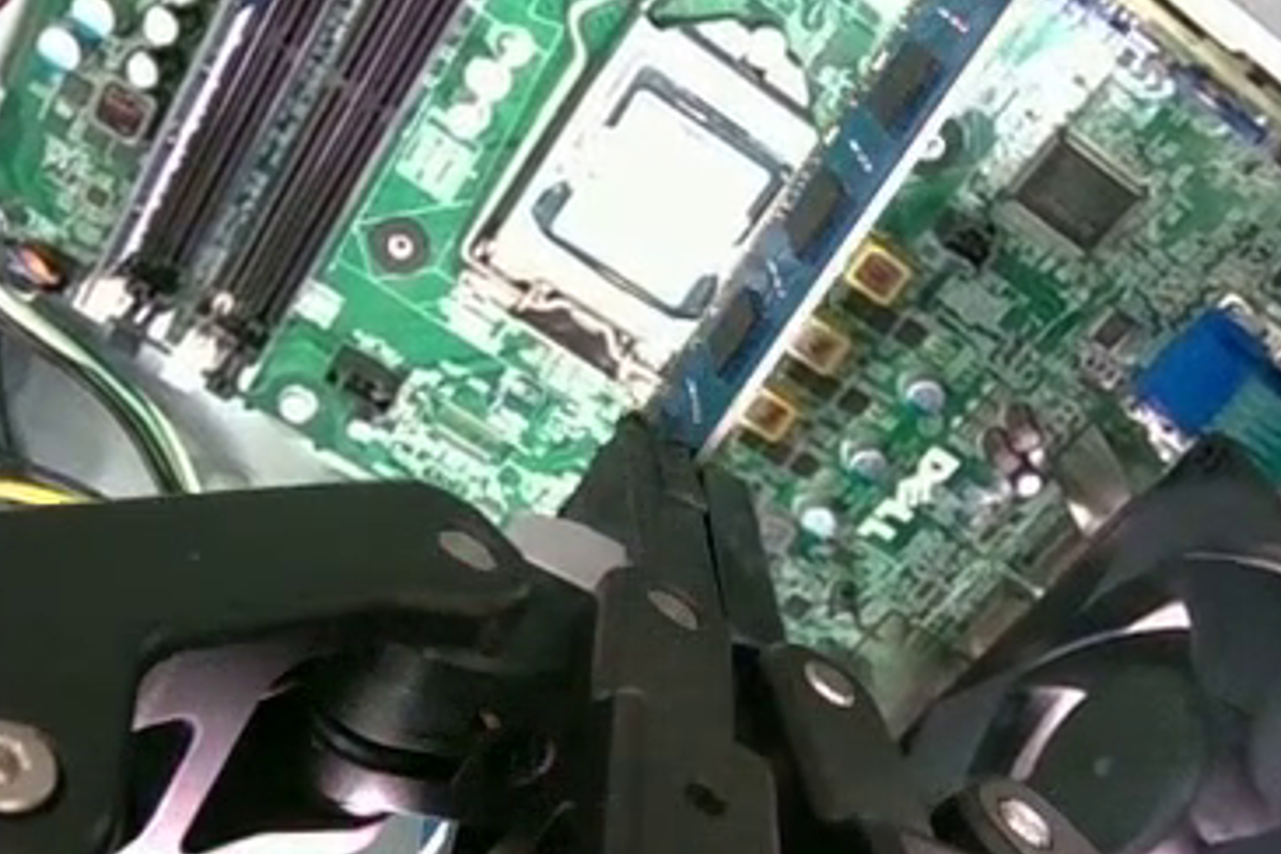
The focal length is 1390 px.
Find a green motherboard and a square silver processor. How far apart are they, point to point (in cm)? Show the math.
Green motherboard: at (1118, 187), depth ≈ 26.6 cm
Square silver processor: at (670, 162), depth ≈ 26.4 cm
Gap across the image ≈ 8.7 cm
Depth gap = 26.6 - 26.4 = 0.2 cm
Straight-line distance = sqrt(gap across the image^2 + depth gap^2) = sqrt(8.7^2 + 0.2^2) = 8.7 cm
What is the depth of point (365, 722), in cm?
11.0
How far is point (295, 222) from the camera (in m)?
0.275
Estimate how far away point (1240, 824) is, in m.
0.200
